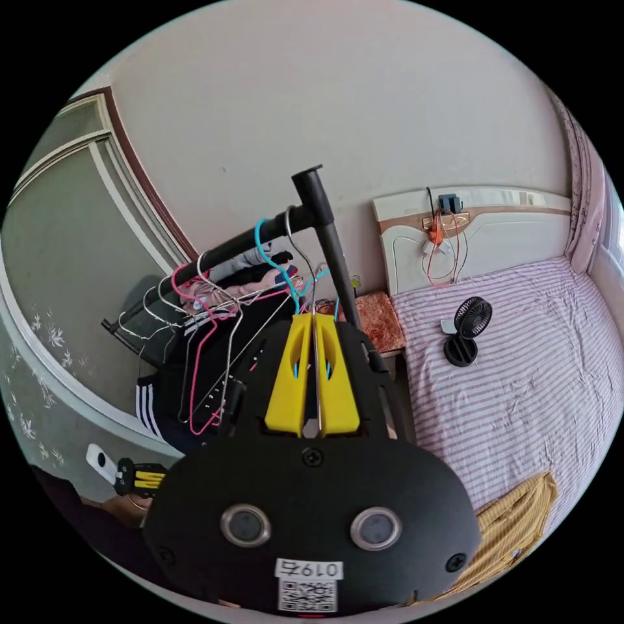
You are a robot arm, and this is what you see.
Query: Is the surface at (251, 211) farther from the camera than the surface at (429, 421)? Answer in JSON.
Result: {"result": true}
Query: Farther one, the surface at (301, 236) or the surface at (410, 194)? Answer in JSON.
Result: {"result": "surface at (301, 236)"}
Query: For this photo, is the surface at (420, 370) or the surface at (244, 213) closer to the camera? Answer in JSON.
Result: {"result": "surface at (420, 370)"}
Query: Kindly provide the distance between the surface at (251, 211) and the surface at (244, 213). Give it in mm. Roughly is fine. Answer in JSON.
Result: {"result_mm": 40}
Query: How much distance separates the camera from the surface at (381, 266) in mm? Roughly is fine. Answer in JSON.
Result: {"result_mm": 927}
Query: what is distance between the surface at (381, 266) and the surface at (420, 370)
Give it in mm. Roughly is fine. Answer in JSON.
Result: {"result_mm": 563}
